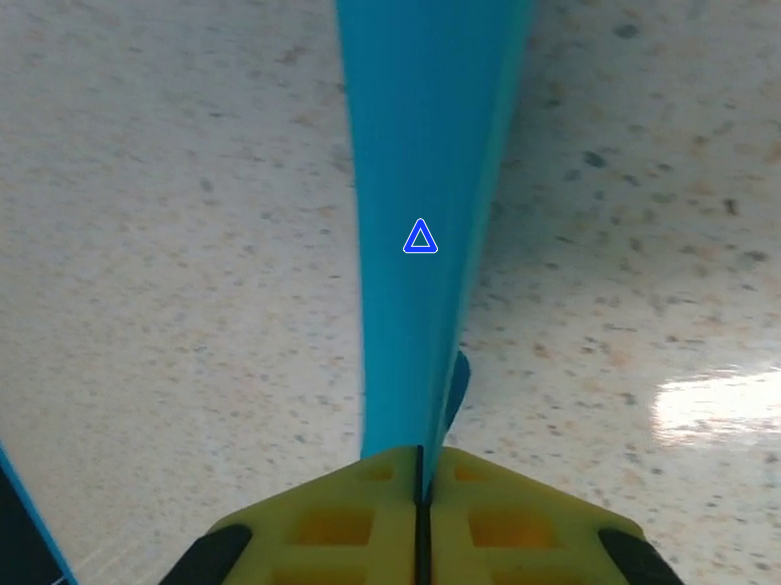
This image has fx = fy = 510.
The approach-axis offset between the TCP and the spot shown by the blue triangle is 0.069 meters.
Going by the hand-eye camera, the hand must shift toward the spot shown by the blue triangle up.
